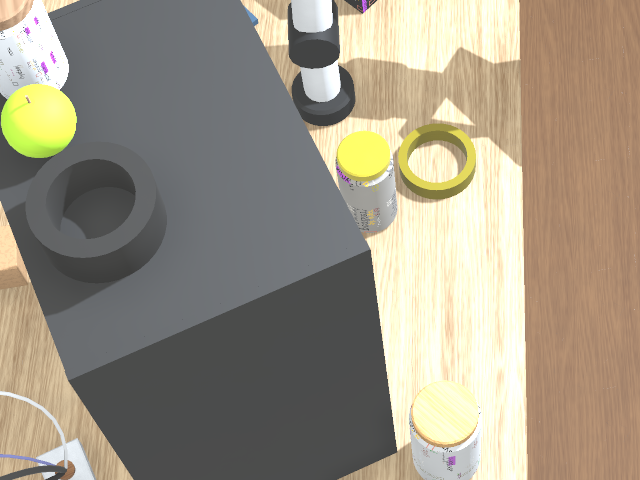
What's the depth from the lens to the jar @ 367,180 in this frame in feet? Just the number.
5.5
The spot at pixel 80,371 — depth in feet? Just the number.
3.8
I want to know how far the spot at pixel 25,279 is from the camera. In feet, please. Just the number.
5.9
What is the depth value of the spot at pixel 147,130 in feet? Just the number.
4.2
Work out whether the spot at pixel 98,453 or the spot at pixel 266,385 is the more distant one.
spot at pixel 98,453
